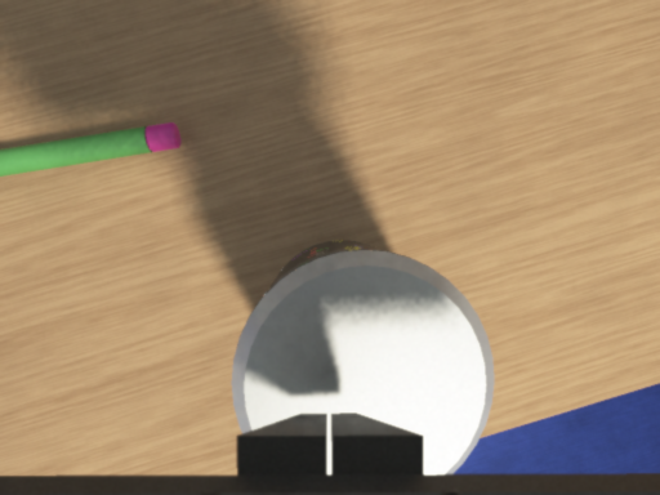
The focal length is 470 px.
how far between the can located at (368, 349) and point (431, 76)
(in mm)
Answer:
approx. 160 mm
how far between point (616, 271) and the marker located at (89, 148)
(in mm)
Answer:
approx. 266 mm
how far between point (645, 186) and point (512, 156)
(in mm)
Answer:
approx. 71 mm
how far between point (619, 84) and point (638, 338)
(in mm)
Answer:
approx. 130 mm
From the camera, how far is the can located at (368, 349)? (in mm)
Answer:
approx. 129 mm
